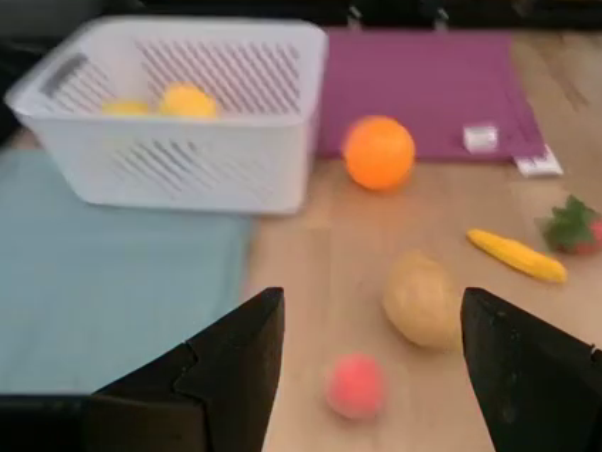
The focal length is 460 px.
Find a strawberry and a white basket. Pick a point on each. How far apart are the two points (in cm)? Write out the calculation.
Strawberry: at (577, 225), depth ≈ 29.7 cm
White basket: at (226, 164), depth ≈ 29.9 cm
Offset across the image ≈ 23.1 cm
Depth offset = 29.9 − 29.7 = 0.2 cm
Distance = √(offset across the image² + depth offset²) = √(23.1² + 0.2²) = 23.1 cm
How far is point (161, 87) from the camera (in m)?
0.415
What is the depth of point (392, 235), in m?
0.322
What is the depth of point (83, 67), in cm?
35.3
